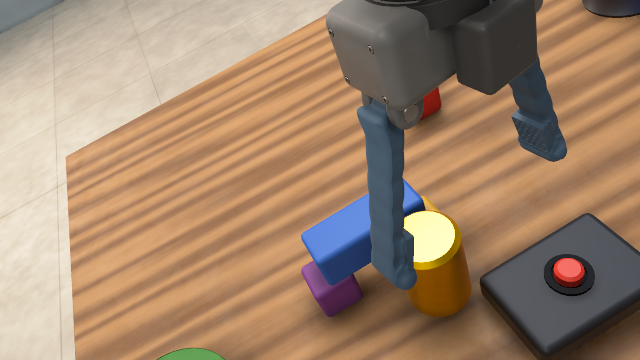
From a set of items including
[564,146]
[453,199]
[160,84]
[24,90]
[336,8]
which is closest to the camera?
[336,8]

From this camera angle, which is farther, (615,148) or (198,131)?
(198,131)

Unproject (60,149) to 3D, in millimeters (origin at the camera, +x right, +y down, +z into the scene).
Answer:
(-1359, -160, 2631)

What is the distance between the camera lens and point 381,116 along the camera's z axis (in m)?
0.24

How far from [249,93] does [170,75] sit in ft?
6.61

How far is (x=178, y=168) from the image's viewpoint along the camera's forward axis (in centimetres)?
85.8

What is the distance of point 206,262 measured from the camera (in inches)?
27.28

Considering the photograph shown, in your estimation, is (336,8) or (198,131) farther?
(198,131)

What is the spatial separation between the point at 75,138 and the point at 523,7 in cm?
281.5

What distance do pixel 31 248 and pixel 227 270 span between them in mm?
1853

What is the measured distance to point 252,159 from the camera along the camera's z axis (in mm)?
810

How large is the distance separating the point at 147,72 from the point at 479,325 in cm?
276.3

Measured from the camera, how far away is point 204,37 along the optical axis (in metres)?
2.96

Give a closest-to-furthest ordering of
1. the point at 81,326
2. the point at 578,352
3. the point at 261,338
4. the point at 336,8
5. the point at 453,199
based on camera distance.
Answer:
the point at 336,8
the point at 578,352
the point at 261,338
the point at 453,199
the point at 81,326

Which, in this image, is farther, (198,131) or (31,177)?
(31,177)

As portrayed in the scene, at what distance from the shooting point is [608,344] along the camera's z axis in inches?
18.26

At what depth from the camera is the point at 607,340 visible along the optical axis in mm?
466

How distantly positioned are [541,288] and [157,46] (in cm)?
302.4

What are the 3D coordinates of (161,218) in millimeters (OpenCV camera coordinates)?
(-248, 60, 785)

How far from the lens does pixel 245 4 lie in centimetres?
308.7

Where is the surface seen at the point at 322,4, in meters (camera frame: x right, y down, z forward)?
(0.014, -0.966, 2.766)

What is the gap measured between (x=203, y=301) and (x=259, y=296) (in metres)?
0.08

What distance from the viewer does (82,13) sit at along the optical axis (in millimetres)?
3948
